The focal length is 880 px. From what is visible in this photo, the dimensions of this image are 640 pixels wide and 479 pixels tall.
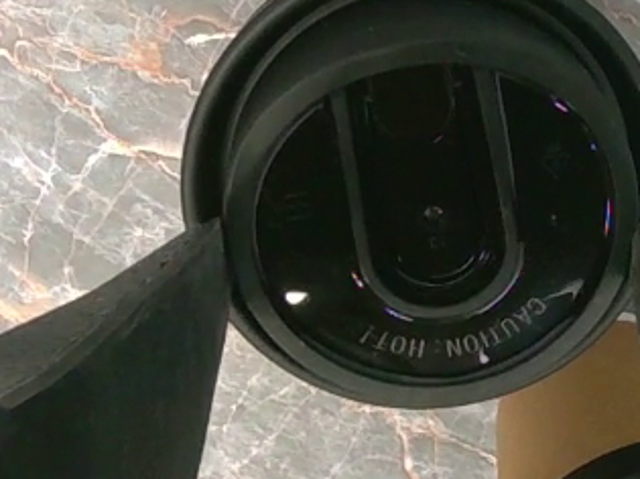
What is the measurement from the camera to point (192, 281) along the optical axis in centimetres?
12.7

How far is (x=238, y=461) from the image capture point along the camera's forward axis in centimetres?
29.9

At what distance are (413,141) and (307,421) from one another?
0.165 meters

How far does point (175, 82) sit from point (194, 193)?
0.098 metres

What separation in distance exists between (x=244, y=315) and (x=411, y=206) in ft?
0.123

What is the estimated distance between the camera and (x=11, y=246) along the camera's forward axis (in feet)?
0.893

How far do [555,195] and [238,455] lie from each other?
182mm

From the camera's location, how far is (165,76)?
24.8 centimetres

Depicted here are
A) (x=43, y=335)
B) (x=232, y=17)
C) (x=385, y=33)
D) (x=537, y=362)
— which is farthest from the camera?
(x=232, y=17)

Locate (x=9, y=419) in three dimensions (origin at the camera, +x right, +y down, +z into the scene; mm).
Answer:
(-25, 14, 78)

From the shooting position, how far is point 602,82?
145 mm

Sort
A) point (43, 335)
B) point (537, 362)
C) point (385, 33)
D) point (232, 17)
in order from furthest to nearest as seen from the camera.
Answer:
point (232, 17), point (537, 362), point (385, 33), point (43, 335)

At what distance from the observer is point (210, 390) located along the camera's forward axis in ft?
0.458

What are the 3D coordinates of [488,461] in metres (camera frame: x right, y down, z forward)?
(0.056, 0.073, 0.294)

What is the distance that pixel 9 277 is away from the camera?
276 mm

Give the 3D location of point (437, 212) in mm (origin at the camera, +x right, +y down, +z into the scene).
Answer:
(20, -5, 150)

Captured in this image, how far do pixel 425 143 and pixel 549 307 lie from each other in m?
0.037

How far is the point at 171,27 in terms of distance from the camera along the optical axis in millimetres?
242

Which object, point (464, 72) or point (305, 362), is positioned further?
point (305, 362)

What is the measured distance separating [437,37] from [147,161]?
0.464ft

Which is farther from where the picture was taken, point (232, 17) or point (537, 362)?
point (232, 17)

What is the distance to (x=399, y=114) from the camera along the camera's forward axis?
0.143 m

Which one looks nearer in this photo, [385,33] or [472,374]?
[385,33]
